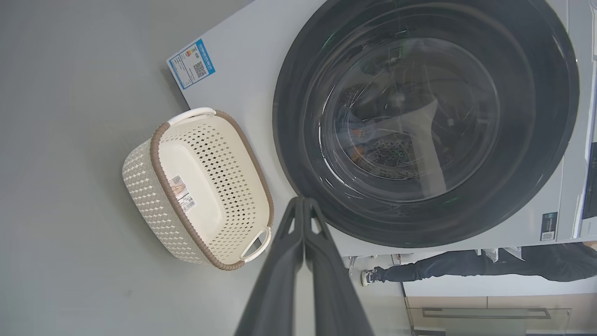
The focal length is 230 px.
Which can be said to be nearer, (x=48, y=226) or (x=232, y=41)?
(x=48, y=226)

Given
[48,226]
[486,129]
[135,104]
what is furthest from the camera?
[135,104]

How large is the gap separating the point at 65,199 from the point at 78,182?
0.027 m

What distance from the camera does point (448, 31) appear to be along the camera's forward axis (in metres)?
0.304

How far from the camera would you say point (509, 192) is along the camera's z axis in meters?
0.325

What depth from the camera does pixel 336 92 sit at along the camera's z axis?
1.307ft

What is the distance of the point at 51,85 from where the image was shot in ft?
1.003

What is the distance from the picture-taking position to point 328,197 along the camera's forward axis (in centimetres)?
44.8

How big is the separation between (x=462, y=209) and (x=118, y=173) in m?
0.576

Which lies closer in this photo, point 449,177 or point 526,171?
point 526,171

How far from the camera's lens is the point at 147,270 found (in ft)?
1.219

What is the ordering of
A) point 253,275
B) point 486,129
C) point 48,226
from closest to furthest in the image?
1. point 48,226
2. point 486,129
3. point 253,275

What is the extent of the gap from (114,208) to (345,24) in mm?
447

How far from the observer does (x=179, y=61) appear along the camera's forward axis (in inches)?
17.32

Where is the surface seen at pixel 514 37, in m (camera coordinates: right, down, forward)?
(0.265, -0.156, 0.262)

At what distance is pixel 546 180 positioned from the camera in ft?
0.966

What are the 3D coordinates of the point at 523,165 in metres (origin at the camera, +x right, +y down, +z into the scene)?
(0.314, 0.003, 0.305)

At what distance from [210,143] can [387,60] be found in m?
0.372

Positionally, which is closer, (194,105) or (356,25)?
(356,25)

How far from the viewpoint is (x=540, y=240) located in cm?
36.8

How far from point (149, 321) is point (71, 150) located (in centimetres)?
29.2

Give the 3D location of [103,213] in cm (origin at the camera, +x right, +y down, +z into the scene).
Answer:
(-29.5, 7.7, 33.4)

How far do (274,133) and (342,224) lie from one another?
0.226 metres
